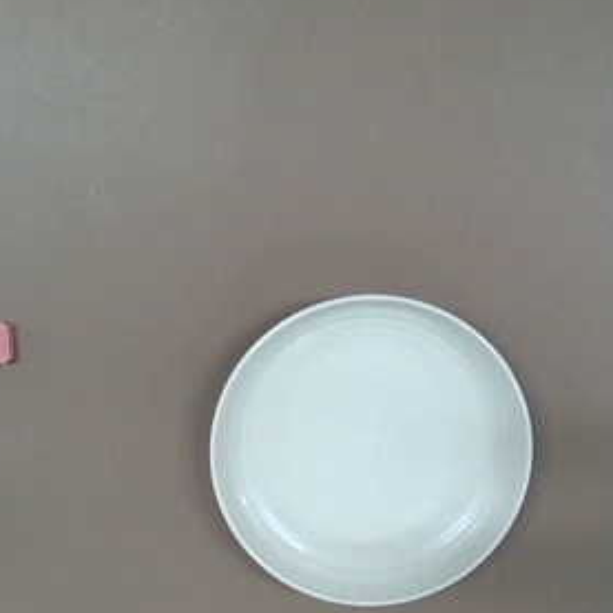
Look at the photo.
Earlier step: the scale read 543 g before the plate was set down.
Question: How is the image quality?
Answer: Slightly soft and grainy

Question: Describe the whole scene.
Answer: An empty, pale round plate with a raised rim sits on a plain brownish-grey surface, toward the bottom of the view. At the left edge, a small pinkish-red object is partly cut off by the frame. The rest of the surface is mostly bare.

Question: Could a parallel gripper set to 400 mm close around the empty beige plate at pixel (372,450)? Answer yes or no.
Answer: Yes

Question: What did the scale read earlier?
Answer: 543 g

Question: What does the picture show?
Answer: A pale, empty round plate on a brownish-grey surface, with a small pinkish-red object partly visible at the left edge.

